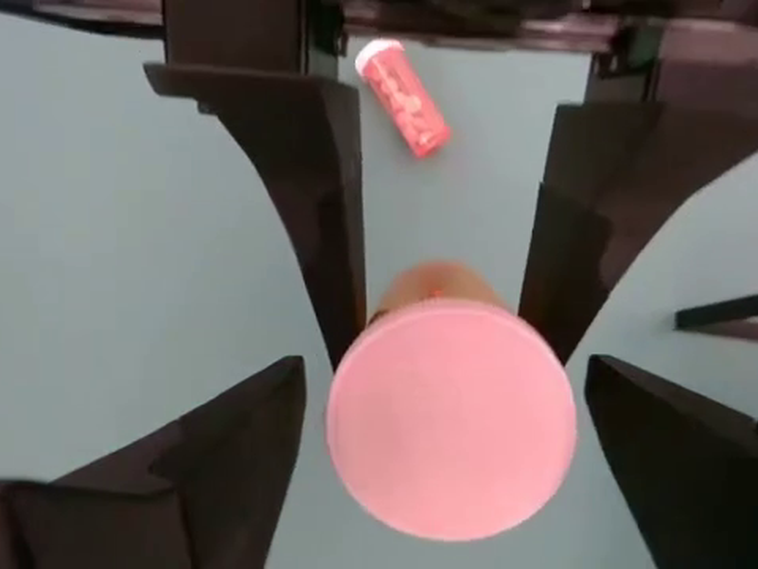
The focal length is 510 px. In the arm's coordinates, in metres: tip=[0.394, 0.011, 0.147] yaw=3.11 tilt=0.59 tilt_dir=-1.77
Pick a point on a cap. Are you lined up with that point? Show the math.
Cap: at (452, 425)
Spot straight below the gripper: (444, 373)
Error right in the image ≈ -0.003 m
Error up in the image ≈ -0.010 m
Image right, in the arm's axes = (cos(yaw), sin(yaw)) = (cos(3.11), sin(3.11)) = (-1.000, 0.032)
Image up, in the arm's axes = (-sin(yaw), cos(yaw)) = (-0.032, -1.000)
Move = error right * image right + error up * image up = -0.003 * (-1.000, 0.032) + (-0.010) * (-0.032, -1.000) = (0.003, 0.010) m
Goal = tip + move = (0.394, 0.011) + (0.003, 0.010) = (0.397, 0.021) m
Distance to move = sqrt(0.003^2 + 0.010^2) = 0.010 m
Lined up (within 0.02 m)? 0.010 < 0.02, so yes
